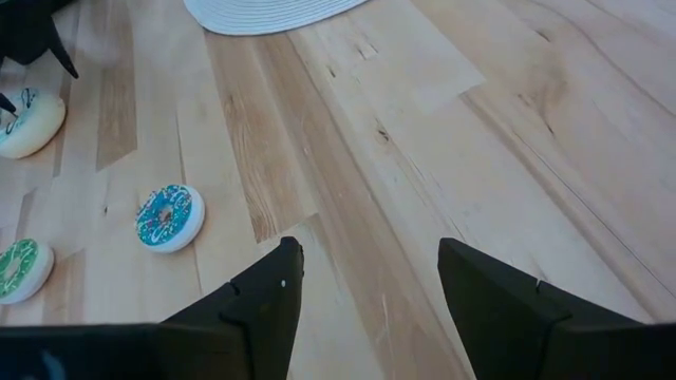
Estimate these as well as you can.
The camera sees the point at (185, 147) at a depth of 280 millimeters.
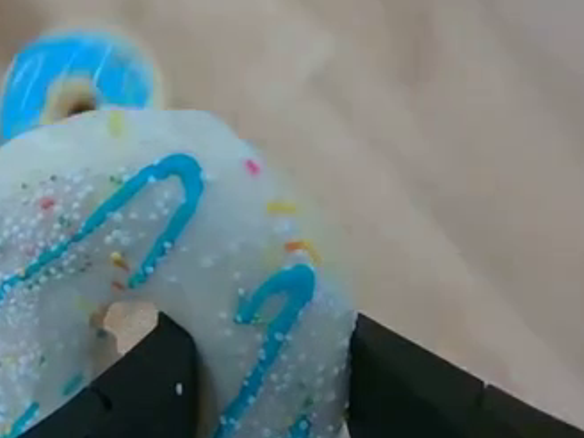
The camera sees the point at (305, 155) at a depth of 265 millimeters.
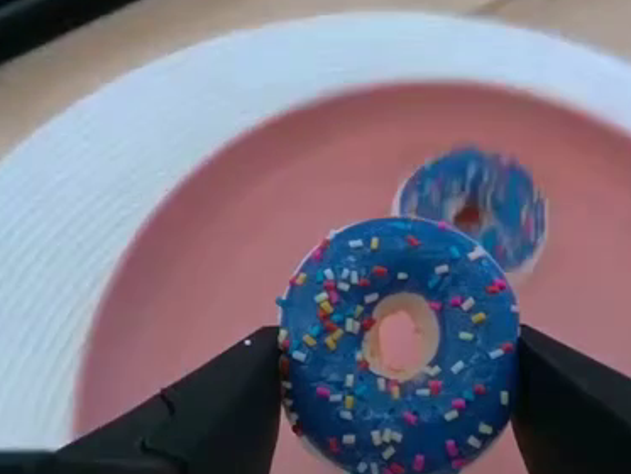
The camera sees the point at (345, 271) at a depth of 98 millimeters.
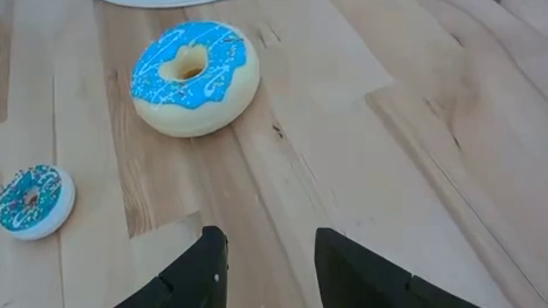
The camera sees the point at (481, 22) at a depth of 241 millimeters.
